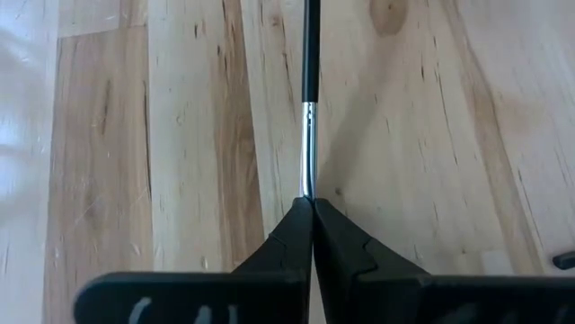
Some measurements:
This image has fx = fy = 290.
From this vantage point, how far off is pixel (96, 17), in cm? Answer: About 13.5 cm.
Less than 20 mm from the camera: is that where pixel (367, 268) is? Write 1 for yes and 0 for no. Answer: 0
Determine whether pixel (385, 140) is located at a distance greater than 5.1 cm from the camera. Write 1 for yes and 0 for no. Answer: 1
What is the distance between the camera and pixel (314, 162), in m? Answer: Pixel (314, 162) sits about 0.111 m away.
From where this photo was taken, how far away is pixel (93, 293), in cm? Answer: The camera is 3.4 cm from pixel (93, 293).
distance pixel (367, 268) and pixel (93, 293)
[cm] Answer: Around 4.8 cm, point to point.
